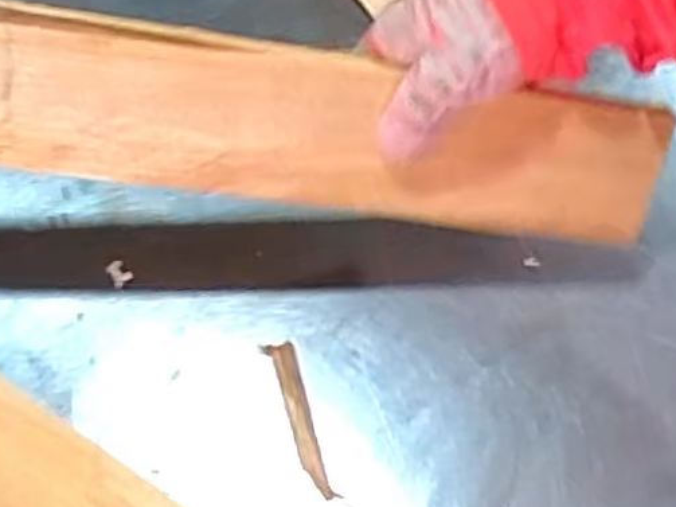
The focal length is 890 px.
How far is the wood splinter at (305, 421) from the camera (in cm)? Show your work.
Opposite edges: (275, 344), (330, 502)
Actual size ≈ 9.1 cm
Size in the image = √((330 - 275)² + (502 - 344)²) = 167 px
Depth = focal length × actual size / size in the image = 890 × 9.1 / 167 = 48.5 cm
